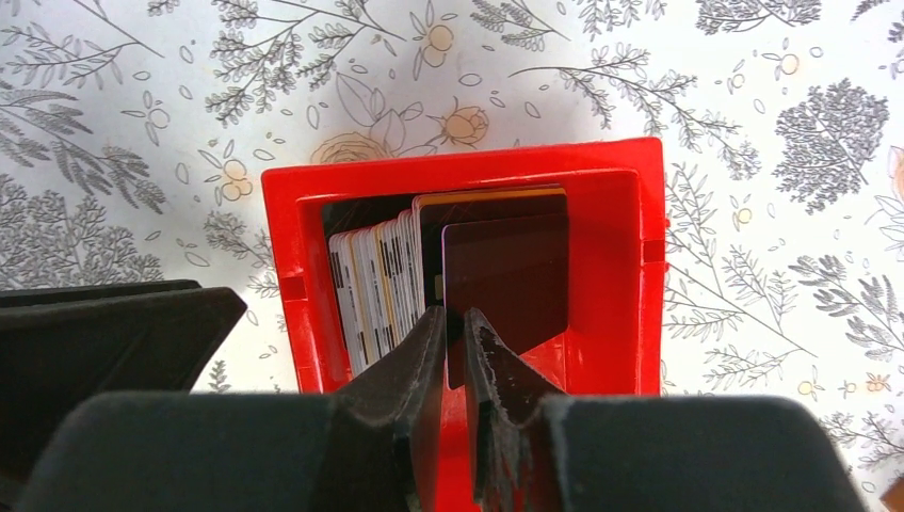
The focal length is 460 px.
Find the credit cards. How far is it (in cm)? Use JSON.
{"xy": [373, 277], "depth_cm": 15.6}
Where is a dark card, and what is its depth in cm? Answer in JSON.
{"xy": [512, 277], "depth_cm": 16.0}
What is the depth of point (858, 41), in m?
0.21
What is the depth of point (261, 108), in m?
0.20
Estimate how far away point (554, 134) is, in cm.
21.0
